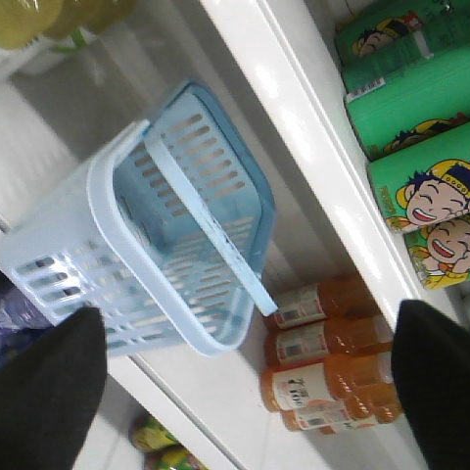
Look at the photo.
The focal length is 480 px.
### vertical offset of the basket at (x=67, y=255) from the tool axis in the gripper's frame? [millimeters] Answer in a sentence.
The TCP, moving up or down in the gripper's own frame to center on the basket at (x=67, y=255), needs to go 95 millimeters down.

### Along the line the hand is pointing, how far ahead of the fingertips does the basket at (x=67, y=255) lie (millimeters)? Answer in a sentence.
Along the tool axis, the basket at (x=67, y=255) sits beyond the tool tip by 242 millimeters.

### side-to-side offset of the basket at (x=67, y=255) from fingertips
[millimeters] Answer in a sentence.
The side-to-side move that centers the gripper on the basket at (x=67, y=255) is 138 millimeters left.

